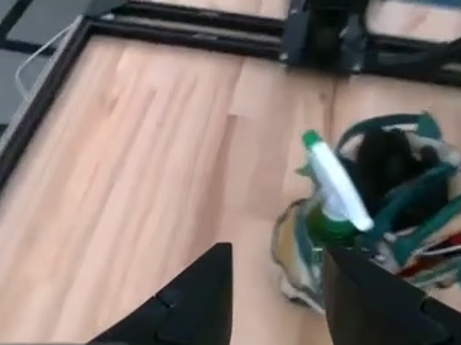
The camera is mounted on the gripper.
- tool tip to the green spray bottle at (334, 197): 23.9 centimetres
